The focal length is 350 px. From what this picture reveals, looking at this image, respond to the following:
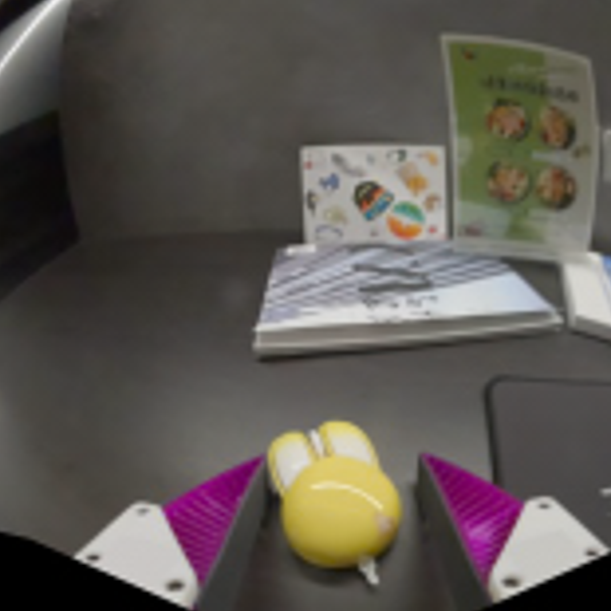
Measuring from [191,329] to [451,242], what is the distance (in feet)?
1.224

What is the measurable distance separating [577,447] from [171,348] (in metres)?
0.366

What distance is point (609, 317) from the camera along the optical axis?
25.7cm

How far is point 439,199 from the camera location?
46.6 centimetres

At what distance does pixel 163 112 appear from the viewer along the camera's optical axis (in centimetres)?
55.2

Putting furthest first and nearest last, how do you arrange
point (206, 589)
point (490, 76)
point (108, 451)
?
point (490, 76), point (108, 451), point (206, 589)

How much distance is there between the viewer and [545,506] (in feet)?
0.252

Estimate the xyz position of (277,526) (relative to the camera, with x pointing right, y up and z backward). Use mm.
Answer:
(-18, -125, -168)

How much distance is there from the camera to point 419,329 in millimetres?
297

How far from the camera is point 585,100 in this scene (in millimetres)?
264

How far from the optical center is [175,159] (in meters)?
0.597

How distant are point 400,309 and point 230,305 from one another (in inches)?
7.44

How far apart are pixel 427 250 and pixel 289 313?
0.744 ft

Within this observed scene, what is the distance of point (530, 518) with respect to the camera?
0.074 m

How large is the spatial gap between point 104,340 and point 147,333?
0.199 ft

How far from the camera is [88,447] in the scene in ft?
0.725

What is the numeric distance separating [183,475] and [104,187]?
744 millimetres

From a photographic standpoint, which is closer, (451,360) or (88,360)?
(451,360)

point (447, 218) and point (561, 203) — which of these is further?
point (447, 218)

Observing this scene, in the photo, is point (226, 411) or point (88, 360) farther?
point (88, 360)

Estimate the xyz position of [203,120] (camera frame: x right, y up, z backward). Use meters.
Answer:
(-0.191, 0.336, -0.540)

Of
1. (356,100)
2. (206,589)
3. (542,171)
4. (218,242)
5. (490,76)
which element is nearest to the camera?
(206,589)

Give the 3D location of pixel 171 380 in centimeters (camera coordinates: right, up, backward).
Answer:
(-12.1, -6.5, -28.7)
